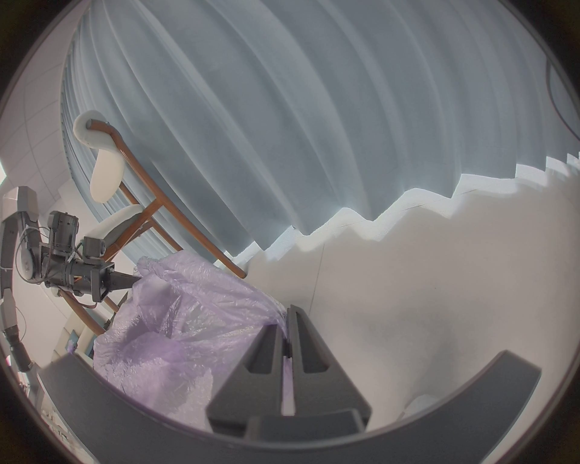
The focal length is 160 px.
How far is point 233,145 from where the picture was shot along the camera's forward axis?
44.5 cm

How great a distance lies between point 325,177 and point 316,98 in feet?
0.714

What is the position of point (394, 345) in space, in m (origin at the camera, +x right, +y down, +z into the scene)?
(0.165, 0.177, 0.184)

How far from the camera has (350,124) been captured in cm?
28.8

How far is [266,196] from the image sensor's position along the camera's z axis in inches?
21.36

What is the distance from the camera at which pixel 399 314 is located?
216mm

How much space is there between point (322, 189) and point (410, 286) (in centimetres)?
34.0

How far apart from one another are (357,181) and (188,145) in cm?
50.5

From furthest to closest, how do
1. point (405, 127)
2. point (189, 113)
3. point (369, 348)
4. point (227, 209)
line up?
point (227, 209) → point (189, 113) → point (405, 127) → point (369, 348)

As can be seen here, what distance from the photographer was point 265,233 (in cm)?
58.5

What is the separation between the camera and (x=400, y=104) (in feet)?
0.789

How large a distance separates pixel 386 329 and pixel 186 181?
2.432ft

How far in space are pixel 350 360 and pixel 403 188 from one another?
1.463ft

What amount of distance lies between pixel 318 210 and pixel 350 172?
0.158m

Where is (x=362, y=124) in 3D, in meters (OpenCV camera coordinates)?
(0.164, -0.244, 0.292)

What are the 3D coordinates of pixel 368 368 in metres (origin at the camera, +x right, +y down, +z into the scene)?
(0.123, 0.211, 0.180)

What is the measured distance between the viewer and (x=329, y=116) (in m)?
0.283

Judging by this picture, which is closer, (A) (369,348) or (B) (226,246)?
(A) (369,348)

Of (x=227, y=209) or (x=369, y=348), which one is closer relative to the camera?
(x=369, y=348)

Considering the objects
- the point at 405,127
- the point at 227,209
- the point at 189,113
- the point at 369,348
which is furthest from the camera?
the point at 227,209

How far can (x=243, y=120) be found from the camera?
1.085 ft

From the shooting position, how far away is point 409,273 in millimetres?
254

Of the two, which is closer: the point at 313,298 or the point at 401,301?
the point at 401,301
